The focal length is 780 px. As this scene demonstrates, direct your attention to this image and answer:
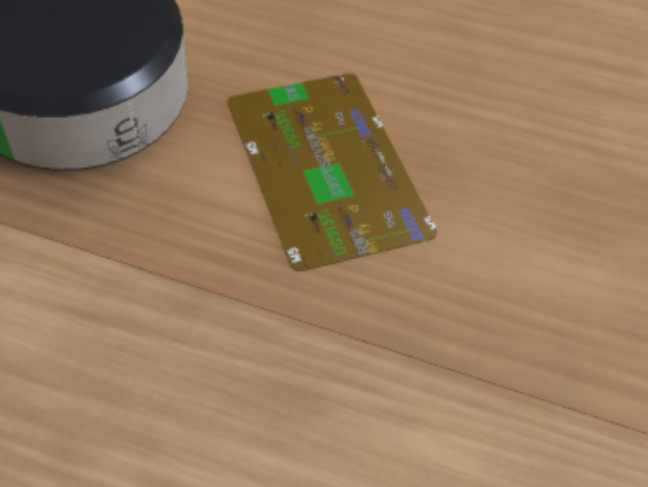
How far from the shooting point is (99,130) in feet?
0.872

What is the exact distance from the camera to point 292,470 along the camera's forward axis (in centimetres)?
22.4

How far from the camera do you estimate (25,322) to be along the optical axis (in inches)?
9.63

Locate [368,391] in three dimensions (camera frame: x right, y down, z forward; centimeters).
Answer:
(1.4, 4.6, 24.1)

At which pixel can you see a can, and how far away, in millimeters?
(68, 61), 265 millimeters

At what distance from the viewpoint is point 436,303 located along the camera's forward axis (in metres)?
0.262

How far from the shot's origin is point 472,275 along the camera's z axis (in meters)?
0.270

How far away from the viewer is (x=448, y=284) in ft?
0.875

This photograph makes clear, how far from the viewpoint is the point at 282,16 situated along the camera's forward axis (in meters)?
0.341

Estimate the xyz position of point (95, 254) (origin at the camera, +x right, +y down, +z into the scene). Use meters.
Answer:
(-0.078, 0.004, 0.262)

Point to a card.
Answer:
(329, 171)

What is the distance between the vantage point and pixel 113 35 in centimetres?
27.4
